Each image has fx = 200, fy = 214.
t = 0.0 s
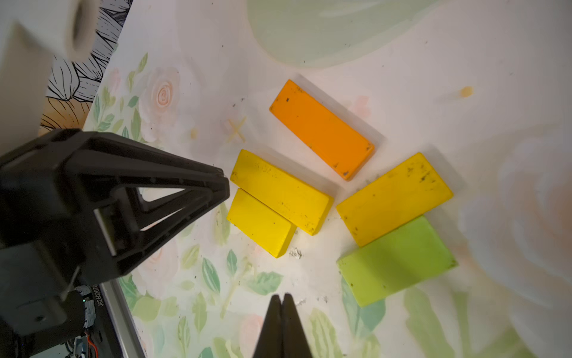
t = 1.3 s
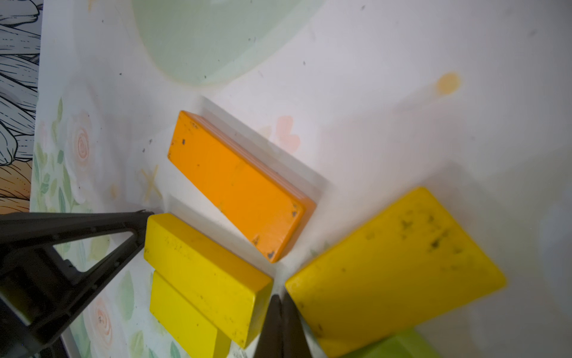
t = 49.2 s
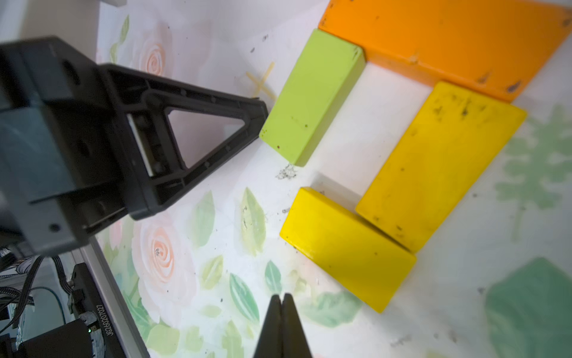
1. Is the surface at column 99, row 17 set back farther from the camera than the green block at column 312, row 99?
yes
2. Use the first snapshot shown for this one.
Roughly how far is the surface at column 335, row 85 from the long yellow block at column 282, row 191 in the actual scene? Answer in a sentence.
Going straight from the surface at column 335, row 85 to the long yellow block at column 282, row 191 covers 8.9 centimeters.
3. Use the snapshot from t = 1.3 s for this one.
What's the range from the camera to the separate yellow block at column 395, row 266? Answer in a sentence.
The camera sees the separate yellow block at column 395, row 266 at a depth of 6.6 centimeters.
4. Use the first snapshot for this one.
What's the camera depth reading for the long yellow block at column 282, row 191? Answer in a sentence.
In camera coordinates, the long yellow block at column 282, row 191 has a depth of 16.0 centimeters.
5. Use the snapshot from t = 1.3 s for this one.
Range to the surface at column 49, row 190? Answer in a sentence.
From where the picture was taken, the surface at column 49, row 190 is about 28.3 centimeters away.
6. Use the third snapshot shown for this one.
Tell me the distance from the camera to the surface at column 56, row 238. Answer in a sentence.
The surface at column 56, row 238 has a depth from the camera of 7.3 centimeters.
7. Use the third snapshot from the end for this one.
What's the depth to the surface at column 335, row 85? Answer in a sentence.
The depth of the surface at column 335, row 85 is 15.9 centimeters.
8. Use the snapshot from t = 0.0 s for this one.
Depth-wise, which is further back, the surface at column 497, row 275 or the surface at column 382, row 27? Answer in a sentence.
Of the surface at column 497, row 275 and the surface at column 382, row 27, the one farther from the camera is the surface at column 382, row 27.
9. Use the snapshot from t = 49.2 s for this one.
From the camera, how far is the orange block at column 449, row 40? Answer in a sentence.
The distance between the lens and the orange block at column 449, row 40 is 7.5 centimeters.
